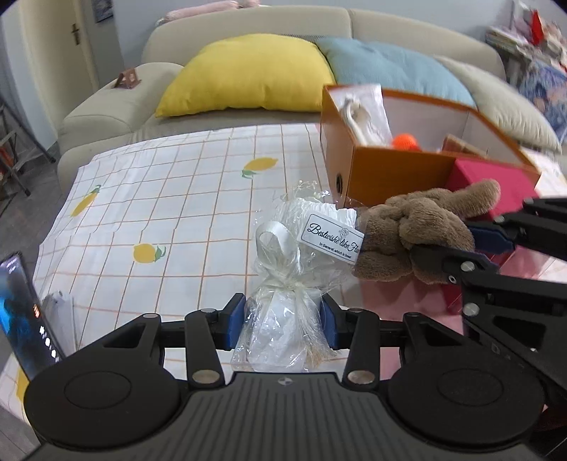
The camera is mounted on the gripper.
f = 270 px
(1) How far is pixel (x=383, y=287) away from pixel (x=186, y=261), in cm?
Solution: 22.0
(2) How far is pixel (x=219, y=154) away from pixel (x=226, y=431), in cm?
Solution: 44.2
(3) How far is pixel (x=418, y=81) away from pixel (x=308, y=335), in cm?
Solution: 63.7
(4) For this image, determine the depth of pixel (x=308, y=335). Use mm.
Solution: 122
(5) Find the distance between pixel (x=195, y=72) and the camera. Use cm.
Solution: 51.8
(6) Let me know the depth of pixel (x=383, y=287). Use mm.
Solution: 260
